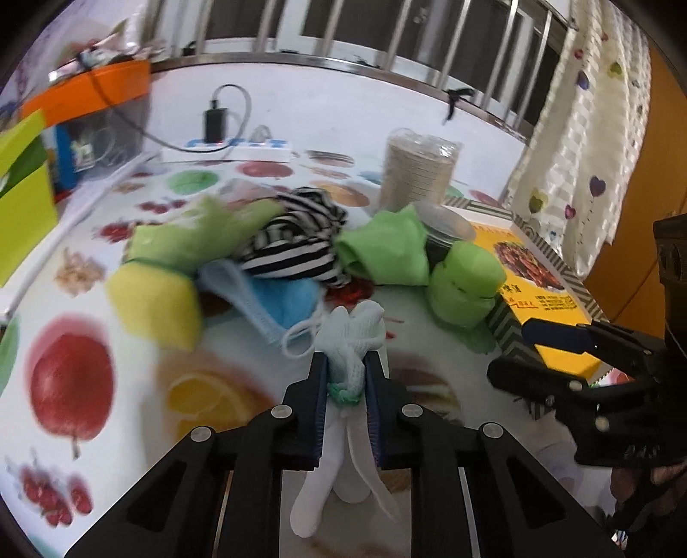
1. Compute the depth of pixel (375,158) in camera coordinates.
around 21.7 in
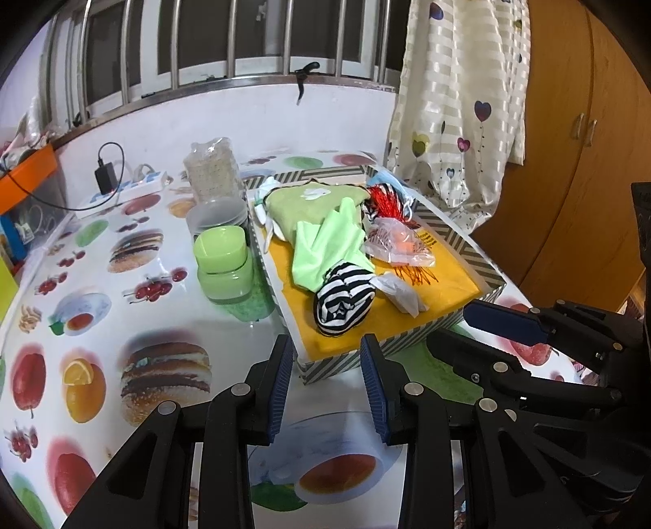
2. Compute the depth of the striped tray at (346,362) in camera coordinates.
around 6.8 in
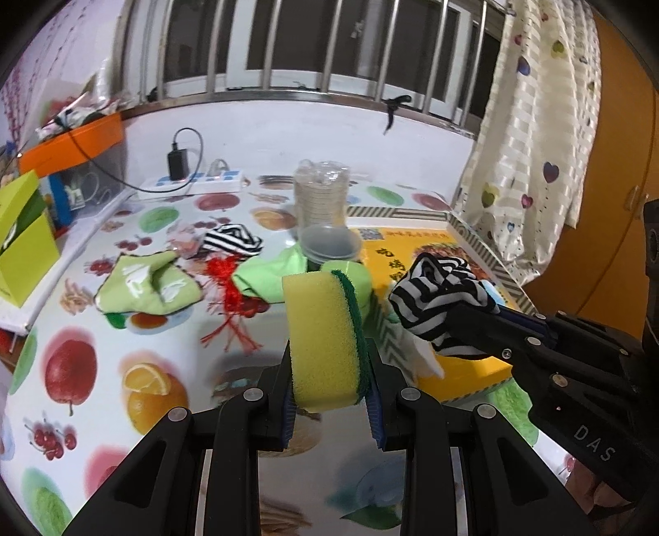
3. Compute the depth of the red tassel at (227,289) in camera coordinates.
around 10.3 in
